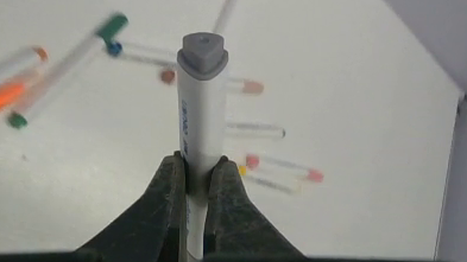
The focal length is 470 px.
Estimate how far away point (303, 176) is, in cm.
53.2
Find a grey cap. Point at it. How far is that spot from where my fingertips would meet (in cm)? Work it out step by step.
Where the fingertips would meet: at (202, 166), depth ≈ 14.9 cm
Grey cap: at (202, 56), depth ≈ 10.6 cm
Forward = object depth − fingertip depth = 10.6 − 14.9 = -4.3 cm
Right of the fingertips ≈ 0.2 cm
Down from the fingertips ≈ -3.0 cm
Total distance = √(forward² + right² + down²) = √((-4.3)² + 0.2² + (-3.0)²) = 5.2 cm
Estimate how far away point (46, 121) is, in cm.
33.9
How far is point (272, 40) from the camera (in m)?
0.51
